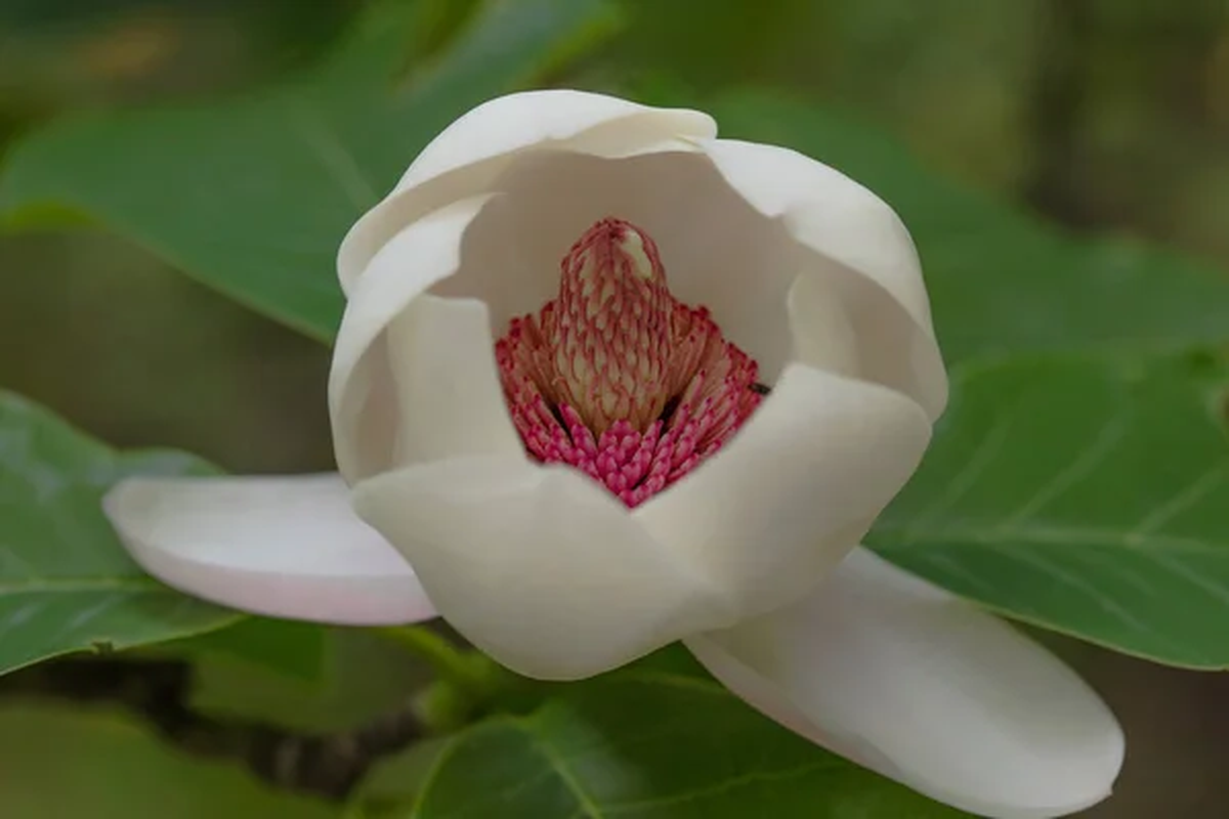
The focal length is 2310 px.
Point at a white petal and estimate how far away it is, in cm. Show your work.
Position in the image: (502, 144)
Opposite edges: (343, 246), (707, 115)
Apparent size = sqrt((707 - 343)^2 + (246 - 115)^2) = 387 px
True size ≈ 4.7 cm
Distance = focal length * true size / apparent size = 2310 * 4.7 / 387 = 28.1 cm
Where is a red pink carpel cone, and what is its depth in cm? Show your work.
Position in the image: (623, 371)
Opposite edges: (564, 259), (683, 476)
Apparent size = sqrt((683 - 564)^2 + (476 - 259)^2) = 247 px
True size ≈ 3.3 cm
Distance = focal length * true size / apparent size = 2310 * 3.3 / 247 = 30.9 cm
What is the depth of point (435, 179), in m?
0.277
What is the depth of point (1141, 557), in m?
0.330
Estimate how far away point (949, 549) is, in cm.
33.1
